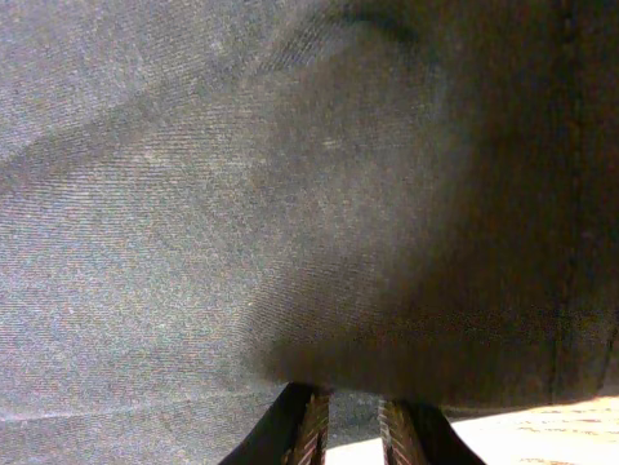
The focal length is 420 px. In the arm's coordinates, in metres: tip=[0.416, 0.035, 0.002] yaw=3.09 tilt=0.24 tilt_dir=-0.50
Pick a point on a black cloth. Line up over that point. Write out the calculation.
Black cloth: at (332, 194)
Going straight down, the gripper lands at: (351, 384)
Gap right in the image ≈ -0.002 m
Gap up in the image ≈ 0.045 m
Image right, in the arm's axes = (cos(yaw), sin(yaw)) = (cos(3.09), sin(3.09)) = (-0.999, 0.052)
Image up, in the arm's axes = (-sin(yaw), cos(yaw)) = (-0.052, -0.999)
Move = gap right × image right + gap up × image up = -0.002 × (-0.999, 0.052) + 0.045 × (-0.052, -0.999) = (0.000, -0.045) m
Goal = tip + move = (0.416, 0.035) + (0.000, -0.045) = (0.416, -0.010) m
Length of the move = √(0.000² + (-0.045)²) = 0.045 m
Lined up already (within 0.02 m)? 0.045 ≥ 0.02, so no
